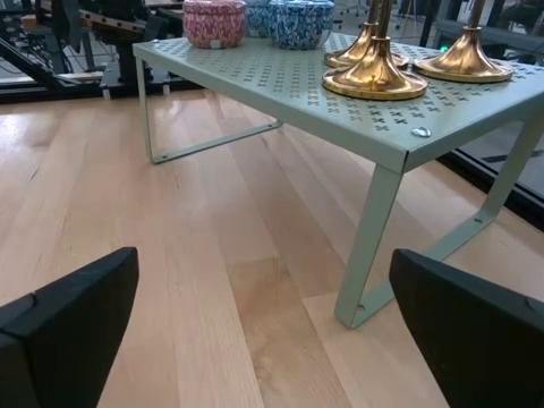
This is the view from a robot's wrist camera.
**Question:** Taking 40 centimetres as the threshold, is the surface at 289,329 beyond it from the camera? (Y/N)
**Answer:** N

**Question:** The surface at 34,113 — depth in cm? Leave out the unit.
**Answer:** 56.8

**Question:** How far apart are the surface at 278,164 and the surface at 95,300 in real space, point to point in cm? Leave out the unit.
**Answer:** 37.9

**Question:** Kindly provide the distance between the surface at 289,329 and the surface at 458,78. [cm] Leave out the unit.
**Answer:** 20.8

